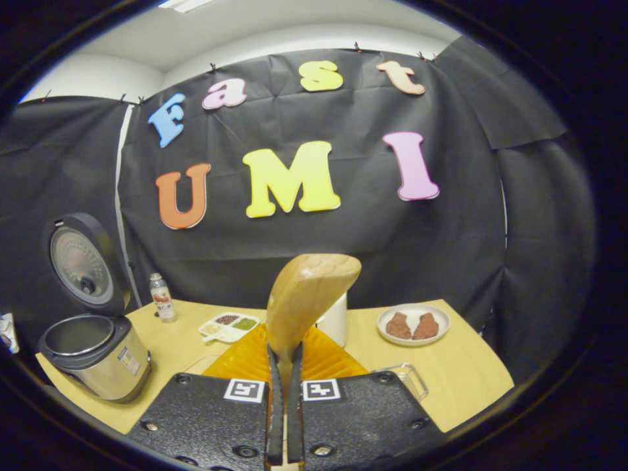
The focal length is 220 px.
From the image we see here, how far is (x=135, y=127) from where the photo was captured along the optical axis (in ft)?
2.397

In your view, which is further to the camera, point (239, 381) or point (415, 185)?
point (415, 185)

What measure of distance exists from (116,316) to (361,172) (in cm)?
90.2

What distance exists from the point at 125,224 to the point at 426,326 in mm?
1370

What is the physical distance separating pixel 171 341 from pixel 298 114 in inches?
41.88

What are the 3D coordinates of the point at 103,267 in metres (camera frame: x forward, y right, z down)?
(0.237, -0.388, 0.066)

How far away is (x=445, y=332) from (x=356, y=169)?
2.205 ft

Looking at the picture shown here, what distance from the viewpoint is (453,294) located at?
0.714 meters

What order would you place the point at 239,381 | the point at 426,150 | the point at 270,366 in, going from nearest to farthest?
the point at 239,381, the point at 270,366, the point at 426,150

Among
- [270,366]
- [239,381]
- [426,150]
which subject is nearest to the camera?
[239,381]

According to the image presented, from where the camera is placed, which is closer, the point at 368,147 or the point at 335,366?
the point at 335,366

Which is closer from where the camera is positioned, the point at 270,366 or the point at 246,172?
the point at 270,366

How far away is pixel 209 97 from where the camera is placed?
2.526ft

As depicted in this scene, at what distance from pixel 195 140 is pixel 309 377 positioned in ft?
3.537

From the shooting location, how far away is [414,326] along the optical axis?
1.589 feet

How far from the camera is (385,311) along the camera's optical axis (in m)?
0.575

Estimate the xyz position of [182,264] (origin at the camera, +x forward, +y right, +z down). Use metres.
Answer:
(0.806, -0.590, 0.150)

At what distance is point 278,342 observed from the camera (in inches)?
3.77

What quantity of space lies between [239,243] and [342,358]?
76.5 centimetres

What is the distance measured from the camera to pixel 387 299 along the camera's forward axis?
74.4 centimetres

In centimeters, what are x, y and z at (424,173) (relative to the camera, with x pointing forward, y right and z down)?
(70.1, 43.7, -26.9)

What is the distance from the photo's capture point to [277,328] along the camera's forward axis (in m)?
0.093

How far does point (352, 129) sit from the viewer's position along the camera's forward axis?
753mm
